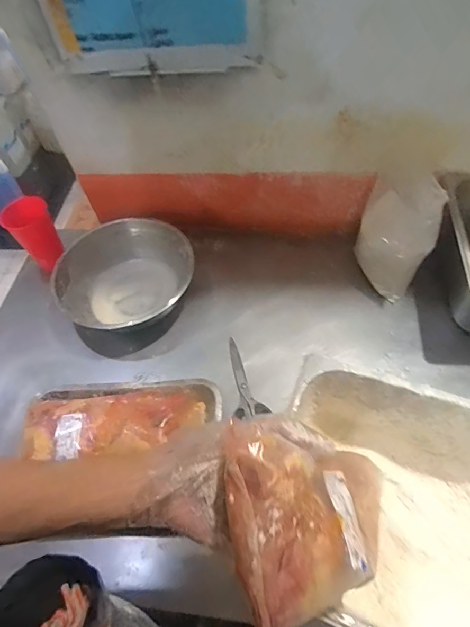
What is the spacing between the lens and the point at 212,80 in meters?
0.62

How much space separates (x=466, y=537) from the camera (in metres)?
0.53

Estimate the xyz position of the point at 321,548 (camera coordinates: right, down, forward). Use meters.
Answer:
(0.062, 0.169, 0.295)

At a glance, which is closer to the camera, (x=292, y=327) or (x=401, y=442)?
(x=401, y=442)

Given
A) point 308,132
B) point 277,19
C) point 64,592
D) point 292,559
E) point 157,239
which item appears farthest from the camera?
point 157,239

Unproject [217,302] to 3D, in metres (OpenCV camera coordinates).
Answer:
(-0.033, -0.021, 0.760)

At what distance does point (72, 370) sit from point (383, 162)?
65.3 centimetres

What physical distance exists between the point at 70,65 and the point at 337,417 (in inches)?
26.01

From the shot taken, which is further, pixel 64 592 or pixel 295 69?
pixel 295 69

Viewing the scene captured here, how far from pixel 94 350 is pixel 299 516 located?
0.54 meters

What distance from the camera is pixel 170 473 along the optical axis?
0.33m

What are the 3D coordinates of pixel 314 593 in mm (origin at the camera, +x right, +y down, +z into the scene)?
(53, 187, 275)

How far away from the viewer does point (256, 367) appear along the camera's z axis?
2.279 feet

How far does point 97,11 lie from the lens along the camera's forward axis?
0.55m

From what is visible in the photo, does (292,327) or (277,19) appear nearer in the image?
(277,19)

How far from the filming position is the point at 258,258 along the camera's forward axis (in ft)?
2.91

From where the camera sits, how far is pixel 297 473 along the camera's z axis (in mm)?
308

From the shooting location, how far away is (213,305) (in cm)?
75.8

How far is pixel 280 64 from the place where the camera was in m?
0.59

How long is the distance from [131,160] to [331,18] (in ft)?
1.85

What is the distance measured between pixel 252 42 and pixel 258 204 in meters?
0.28

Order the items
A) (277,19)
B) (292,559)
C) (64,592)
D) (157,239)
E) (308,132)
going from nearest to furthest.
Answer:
1. (292,559)
2. (64,592)
3. (277,19)
4. (308,132)
5. (157,239)

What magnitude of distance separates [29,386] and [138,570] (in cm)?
36.8
